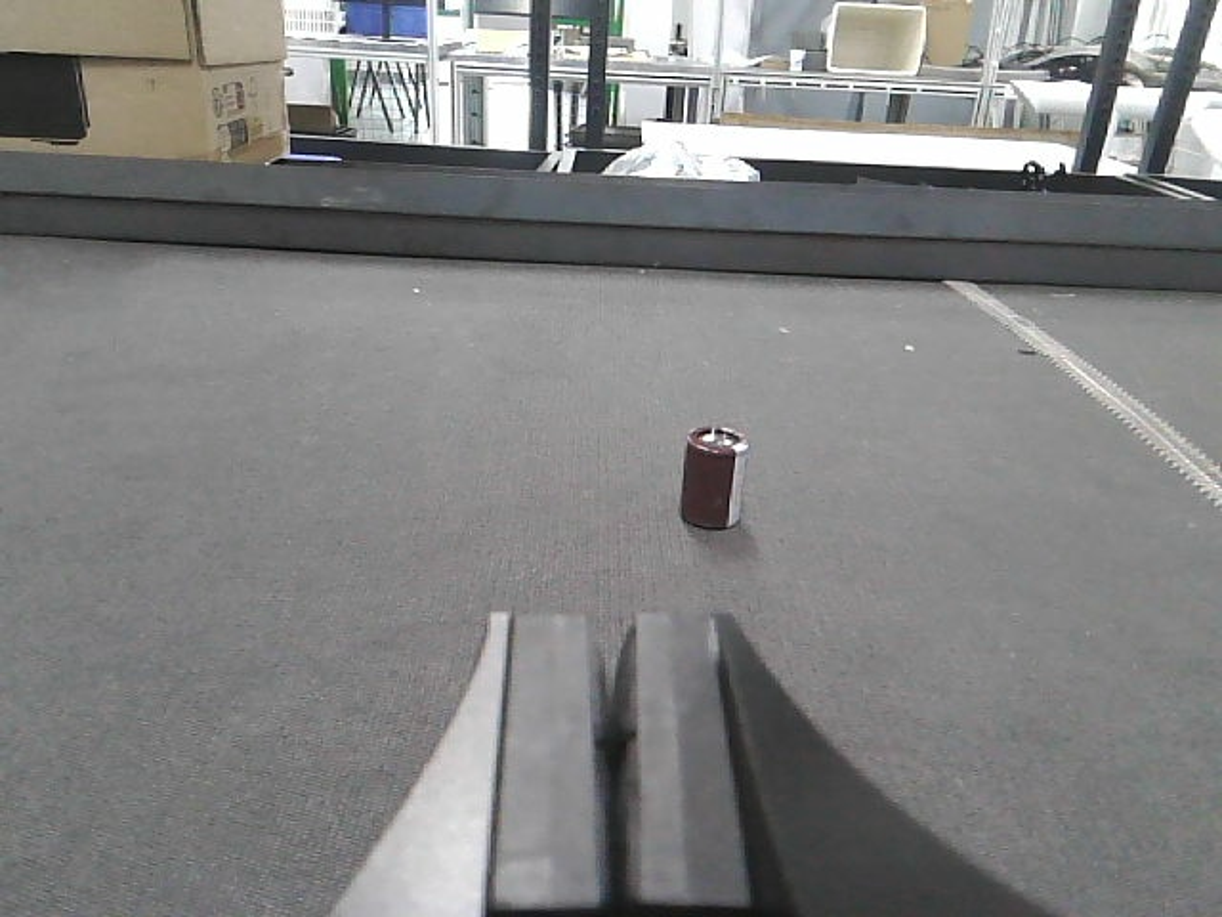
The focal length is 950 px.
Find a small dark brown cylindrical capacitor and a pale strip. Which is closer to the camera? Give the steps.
Small dark brown cylindrical capacitor: pixel (716, 480), depth ≈ 44.6 cm
Pale strip: pixel (1098, 383), depth ≈ 67.0 cm
Depths: 44.6 < 67.0
Closer to the camera: small dark brown cylindrical capacitor
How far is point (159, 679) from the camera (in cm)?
34.6
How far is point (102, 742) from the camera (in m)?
0.32
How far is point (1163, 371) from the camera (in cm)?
69.5
